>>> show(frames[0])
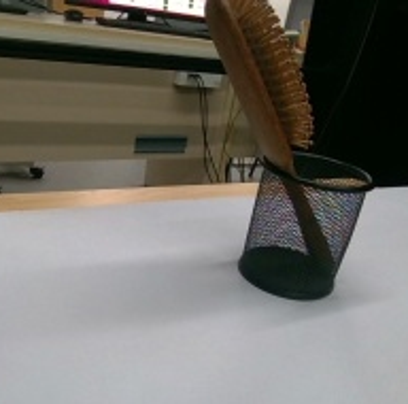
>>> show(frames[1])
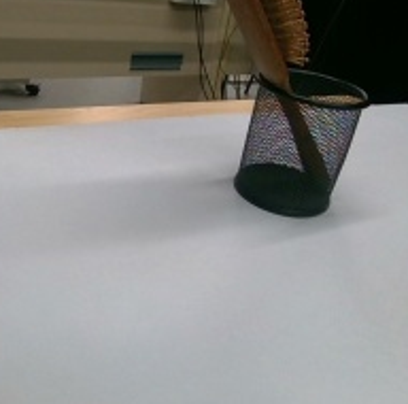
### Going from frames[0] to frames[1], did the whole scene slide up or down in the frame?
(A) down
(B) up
B

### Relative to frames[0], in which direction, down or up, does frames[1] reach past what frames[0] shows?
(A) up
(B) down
B

